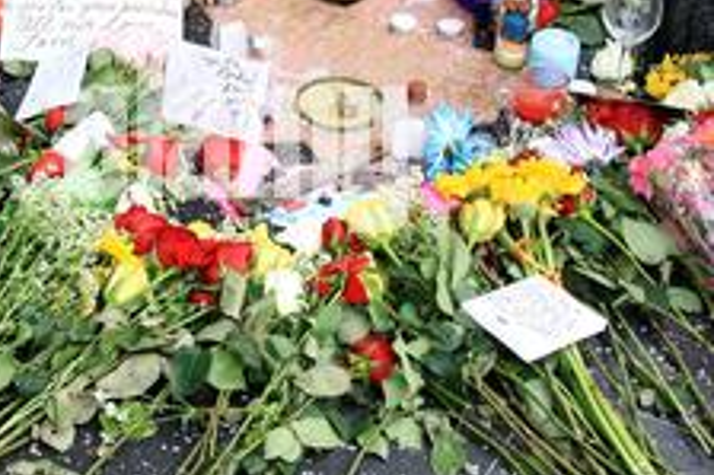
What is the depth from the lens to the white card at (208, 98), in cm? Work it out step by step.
Edges: (162, 84), (267, 102)
True span across the view ≈ 17.0 cm
Span in the image = sqrt((267 - 162)^2 + (102 - 84)^2) = 107 px
Focal length ≈ 1580 px
Depth = focal length * true span / span in the image = 1580 * 17.0 / 107 = 251.0 cm
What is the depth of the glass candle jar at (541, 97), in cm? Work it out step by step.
Edges: (513, 92), (564, 111)
True span across the view ≈ 8.8 cm
Span in the image = sqrt((564 - 513)^2 + (111 - 92)^2) = 54 px
Depth = focal length * true span / span in the image = 1580 * 8.8 / 54 = 257.5 cm
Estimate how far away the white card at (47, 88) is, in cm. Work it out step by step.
Edges: (84, 49), (17, 120)
True span across the view ≈ 16.0 cm
Span in the image = sqrt((84 - 17)^2 + (120 - 49)^2) = 98 px
Depth = focal length * true span / span in the image = 1580 * 16.0 / 98 = 258.0 cm
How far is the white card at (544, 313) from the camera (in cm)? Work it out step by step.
Edges: (462, 305), (607, 323)
True span across the view ≈ 19.7 cm
Span in the image = sqrt((607 - 462)^2 + (323 - 305)^2) = 146 px
Depth = focal length * true span / span in the image = 1580 * 19.7 / 146 = 213.2 cm
